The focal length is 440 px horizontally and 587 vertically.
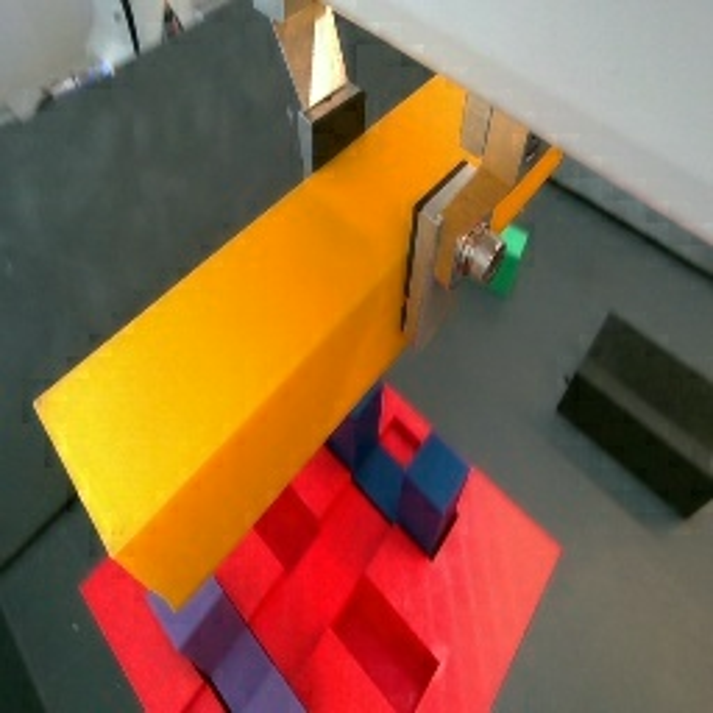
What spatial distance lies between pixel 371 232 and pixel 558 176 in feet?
1.671

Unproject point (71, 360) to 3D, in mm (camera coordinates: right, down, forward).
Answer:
(-232, 1, 362)

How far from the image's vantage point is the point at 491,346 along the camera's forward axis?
1.445 ft

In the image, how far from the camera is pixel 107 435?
0.331ft

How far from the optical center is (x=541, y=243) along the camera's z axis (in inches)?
19.97

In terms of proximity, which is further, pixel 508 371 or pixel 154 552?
pixel 508 371

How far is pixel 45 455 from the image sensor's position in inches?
13.92

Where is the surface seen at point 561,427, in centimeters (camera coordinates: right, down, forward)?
(19.5, 4.7, 39.8)

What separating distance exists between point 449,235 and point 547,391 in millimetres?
341

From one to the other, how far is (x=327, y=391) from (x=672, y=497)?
1.193 ft

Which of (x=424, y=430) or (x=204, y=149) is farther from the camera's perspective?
(x=204, y=149)

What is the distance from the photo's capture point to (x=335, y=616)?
28.8 centimetres

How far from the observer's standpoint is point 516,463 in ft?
1.255

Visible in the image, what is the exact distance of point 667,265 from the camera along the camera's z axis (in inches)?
19.31

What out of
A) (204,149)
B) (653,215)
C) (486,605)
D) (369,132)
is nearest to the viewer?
(369,132)

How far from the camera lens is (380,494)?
12.75 inches

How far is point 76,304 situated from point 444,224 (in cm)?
35.4

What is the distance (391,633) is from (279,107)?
0.393m

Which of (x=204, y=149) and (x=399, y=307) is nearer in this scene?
(x=399, y=307)

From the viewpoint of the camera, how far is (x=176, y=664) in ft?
0.870

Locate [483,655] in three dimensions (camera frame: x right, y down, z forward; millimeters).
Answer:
(83, 137, 267)

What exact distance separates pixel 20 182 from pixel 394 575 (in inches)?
14.27

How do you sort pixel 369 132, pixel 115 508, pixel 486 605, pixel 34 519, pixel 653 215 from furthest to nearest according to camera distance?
1. pixel 653 215
2. pixel 34 519
3. pixel 486 605
4. pixel 369 132
5. pixel 115 508
